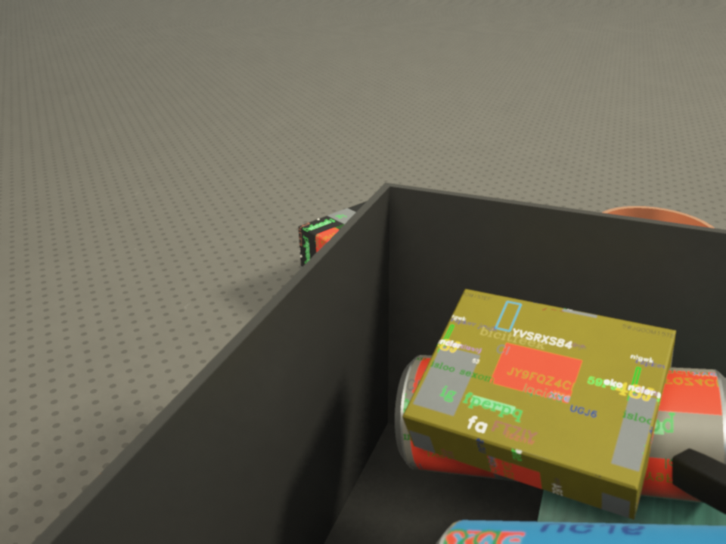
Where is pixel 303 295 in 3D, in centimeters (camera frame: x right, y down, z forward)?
(-2.4, 0.9, 26.8)

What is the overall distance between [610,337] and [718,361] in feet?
0.320

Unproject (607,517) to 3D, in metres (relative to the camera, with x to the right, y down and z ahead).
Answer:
(0.104, 0.104, 0.277)

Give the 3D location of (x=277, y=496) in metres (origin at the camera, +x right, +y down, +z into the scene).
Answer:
(-0.036, 0.096, 0.280)

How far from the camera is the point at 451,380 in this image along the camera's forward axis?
0.270 m

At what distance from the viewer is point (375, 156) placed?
2.905 ft

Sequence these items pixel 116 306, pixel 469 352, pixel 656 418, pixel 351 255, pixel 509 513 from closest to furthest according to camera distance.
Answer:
1. pixel 656 418
2. pixel 469 352
3. pixel 351 255
4. pixel 509 513
5. pixel 116 306

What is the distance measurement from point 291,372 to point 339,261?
2.25 inches

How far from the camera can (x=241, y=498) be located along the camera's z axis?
248 mm

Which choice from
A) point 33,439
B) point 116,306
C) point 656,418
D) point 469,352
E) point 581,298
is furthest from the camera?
point 116,306

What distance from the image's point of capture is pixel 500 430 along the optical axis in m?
0.249

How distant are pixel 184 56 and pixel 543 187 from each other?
0.999 meters

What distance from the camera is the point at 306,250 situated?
1.768ft

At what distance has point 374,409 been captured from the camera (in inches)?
15.56

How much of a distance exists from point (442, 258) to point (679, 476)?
16.0 centimetres

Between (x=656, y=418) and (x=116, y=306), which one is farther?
(x=116, y=306)

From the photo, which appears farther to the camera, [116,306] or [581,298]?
[116,306]

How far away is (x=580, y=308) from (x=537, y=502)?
11.8cm

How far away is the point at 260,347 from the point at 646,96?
1.088 m

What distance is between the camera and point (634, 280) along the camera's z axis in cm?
32.1

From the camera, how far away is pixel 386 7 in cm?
209.7

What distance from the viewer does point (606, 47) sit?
1.494 metres
